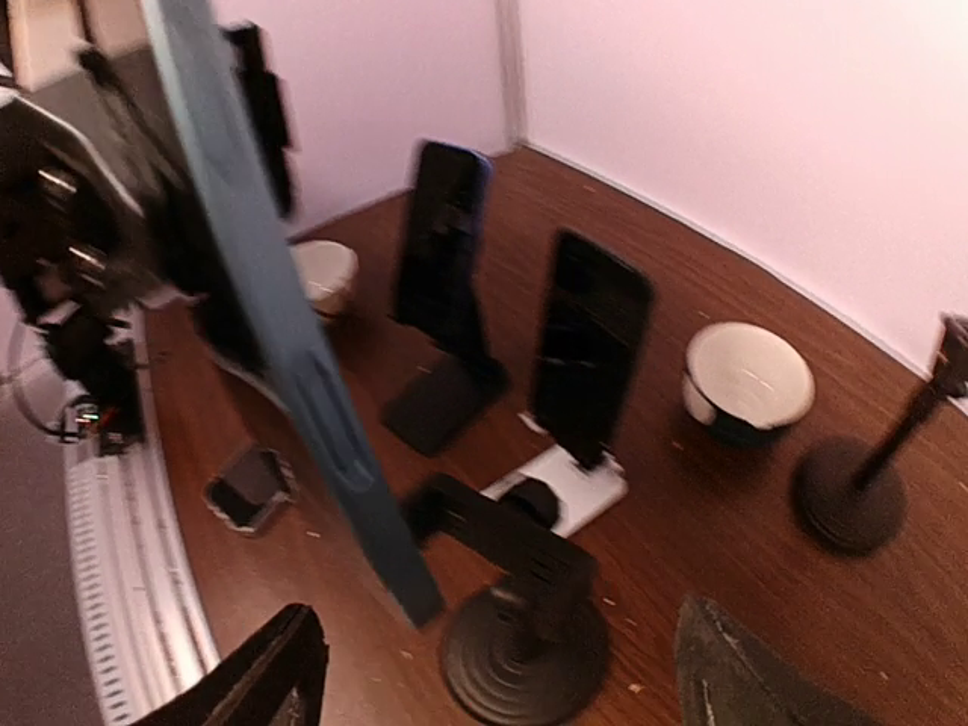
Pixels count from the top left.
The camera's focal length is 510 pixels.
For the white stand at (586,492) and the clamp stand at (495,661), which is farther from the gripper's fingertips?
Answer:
the white stand
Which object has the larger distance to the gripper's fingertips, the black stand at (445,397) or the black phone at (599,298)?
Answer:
the black stand
